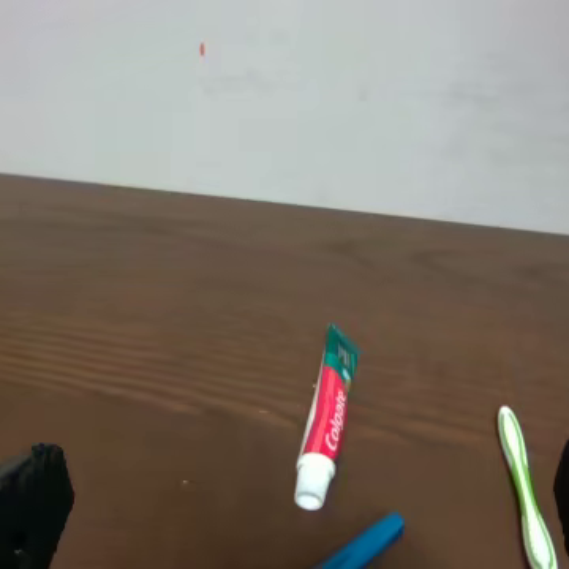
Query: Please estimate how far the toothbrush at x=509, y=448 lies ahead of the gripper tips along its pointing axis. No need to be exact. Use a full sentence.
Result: Ignoring sideways offset, the toothbrush at x=509, y=448 is ahead of the fingertips along the gripper's axis by 7 in.
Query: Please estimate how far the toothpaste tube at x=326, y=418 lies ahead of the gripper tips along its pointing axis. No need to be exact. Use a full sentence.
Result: Ignoring sideways offset, the toothpaste tube at x=326, y=418 is ahead of the fingertips along the gripper's axis by 7 in.
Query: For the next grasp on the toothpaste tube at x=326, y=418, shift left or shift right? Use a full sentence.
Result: With the gripper as reference, the toothpaste tube at x=326, y=418 sits to the right.
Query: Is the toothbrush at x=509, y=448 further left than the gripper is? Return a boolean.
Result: false
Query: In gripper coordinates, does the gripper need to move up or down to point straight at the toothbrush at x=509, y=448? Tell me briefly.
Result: It's down.
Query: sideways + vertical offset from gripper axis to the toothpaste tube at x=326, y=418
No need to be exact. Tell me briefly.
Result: Go 1 in right and 5 in down.
